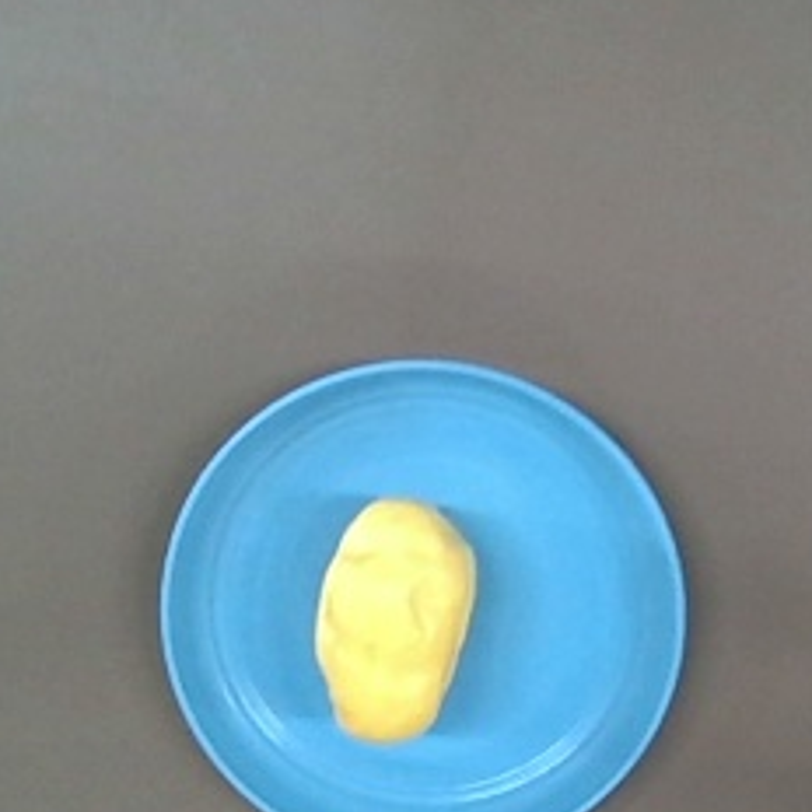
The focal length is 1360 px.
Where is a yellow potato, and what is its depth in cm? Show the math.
Pixel: (397, 582)
Endpoints: (362, 735), (420, 505)
Apparent size = sqrt((420 - 362)^2 + (735 - 505)^2) = 237 px
Real size: about 8.5 cm
Depth = focal length * real size / apparent size = 1360 * 8.5 / 237 = 48.8 cm
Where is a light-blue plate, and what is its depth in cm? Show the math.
Pixel: (568, 670)
Endpoints: (162, 612), (684, 612)
Apparent size = 684 - 162 = 522 px
Real size: about 19.8 cm
Depth = focal length * real size / apparent size = 1360 * 19.8 / 522 = 51.6 cm
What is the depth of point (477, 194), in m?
0.505
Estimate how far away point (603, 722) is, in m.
0.529
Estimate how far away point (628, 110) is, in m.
0.500
